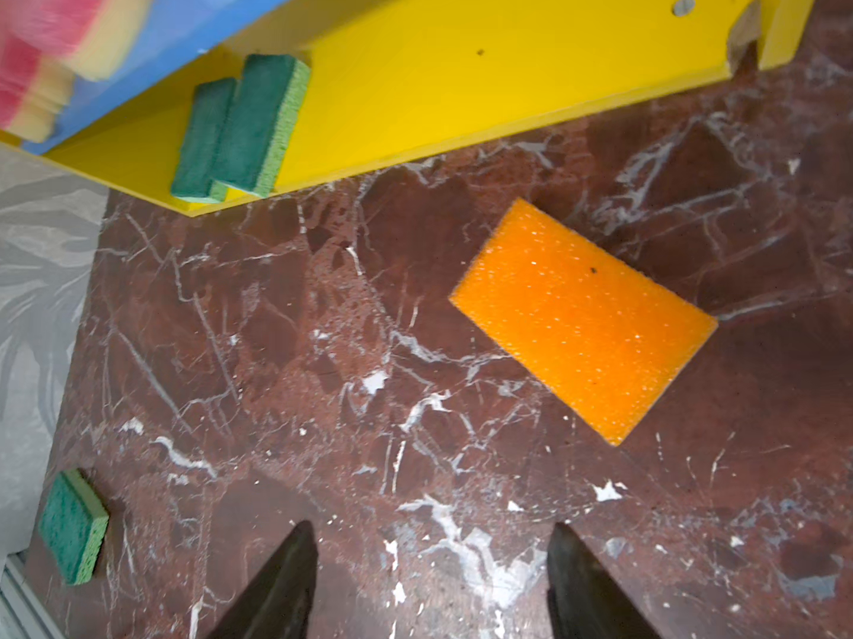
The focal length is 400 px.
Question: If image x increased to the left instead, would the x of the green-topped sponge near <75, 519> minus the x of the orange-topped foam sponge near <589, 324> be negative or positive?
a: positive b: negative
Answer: a

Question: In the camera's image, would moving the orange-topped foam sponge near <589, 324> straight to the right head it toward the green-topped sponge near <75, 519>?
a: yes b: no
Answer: b

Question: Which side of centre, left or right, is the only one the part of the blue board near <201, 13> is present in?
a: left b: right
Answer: a

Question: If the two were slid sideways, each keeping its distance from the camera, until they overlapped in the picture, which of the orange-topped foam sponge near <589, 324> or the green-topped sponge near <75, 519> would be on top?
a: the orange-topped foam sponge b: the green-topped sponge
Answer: a

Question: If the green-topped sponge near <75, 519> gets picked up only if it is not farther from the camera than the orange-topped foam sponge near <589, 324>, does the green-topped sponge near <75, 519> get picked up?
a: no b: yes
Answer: a

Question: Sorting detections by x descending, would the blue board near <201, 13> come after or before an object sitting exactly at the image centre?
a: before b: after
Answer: b

